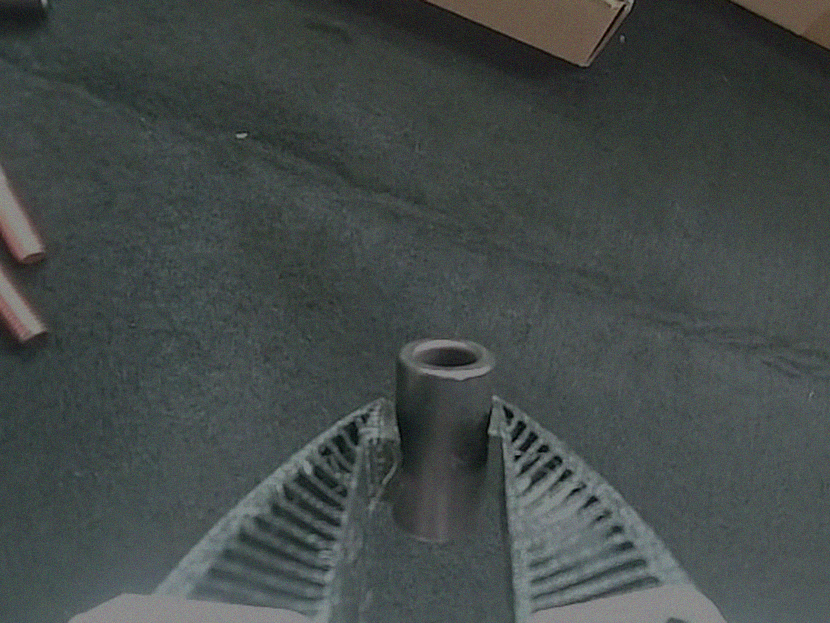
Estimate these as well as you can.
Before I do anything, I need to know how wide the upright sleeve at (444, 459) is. 1.6cm
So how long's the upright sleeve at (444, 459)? 3.9cm
